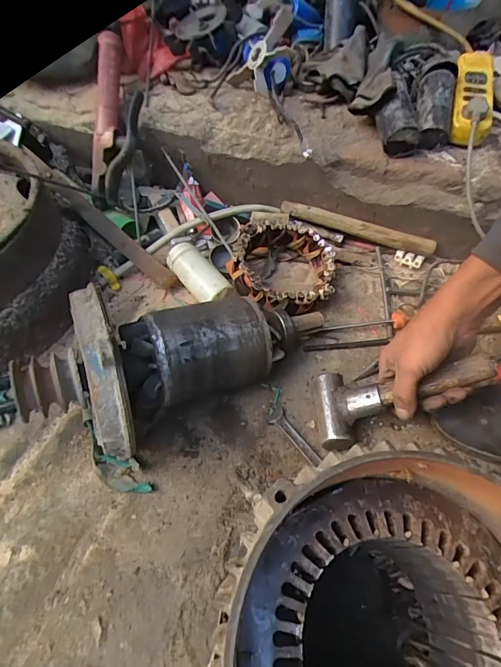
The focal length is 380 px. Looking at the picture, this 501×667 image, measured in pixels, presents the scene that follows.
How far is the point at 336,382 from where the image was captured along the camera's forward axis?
1.573 feet

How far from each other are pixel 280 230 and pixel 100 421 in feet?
1.351

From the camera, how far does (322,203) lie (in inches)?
25.87

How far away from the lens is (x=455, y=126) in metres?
0.570

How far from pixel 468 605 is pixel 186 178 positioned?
2.270 ft

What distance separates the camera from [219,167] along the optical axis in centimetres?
68.5

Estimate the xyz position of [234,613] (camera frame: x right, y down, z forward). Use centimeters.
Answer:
(-0.7, 13.2, 17.9)

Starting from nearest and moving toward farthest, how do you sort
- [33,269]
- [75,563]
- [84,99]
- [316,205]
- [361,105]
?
1. [75,563]
2. [33,269]
3. [361,105]
4. [316,205]
5. [84,99]

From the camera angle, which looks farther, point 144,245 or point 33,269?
point 144,245

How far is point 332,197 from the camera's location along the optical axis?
2.098 feet

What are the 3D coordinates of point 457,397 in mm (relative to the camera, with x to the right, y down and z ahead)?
(215, 67, 396)

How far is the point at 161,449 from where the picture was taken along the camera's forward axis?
471mm

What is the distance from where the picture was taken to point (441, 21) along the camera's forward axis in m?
0.673

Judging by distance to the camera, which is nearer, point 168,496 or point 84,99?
point 168,496

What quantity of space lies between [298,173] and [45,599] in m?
0.661

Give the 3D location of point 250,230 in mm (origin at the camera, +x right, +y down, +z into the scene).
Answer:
(0, -163, 605)

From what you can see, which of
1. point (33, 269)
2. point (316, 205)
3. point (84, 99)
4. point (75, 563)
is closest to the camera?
point (75, 563)

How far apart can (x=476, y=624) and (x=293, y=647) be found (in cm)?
12.0

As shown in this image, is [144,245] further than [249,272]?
Yes

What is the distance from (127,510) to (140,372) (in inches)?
6.15

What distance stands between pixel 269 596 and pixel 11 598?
0.314 meters

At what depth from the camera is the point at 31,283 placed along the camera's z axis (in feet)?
1.737

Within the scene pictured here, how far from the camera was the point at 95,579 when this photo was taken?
39.0 centimetres
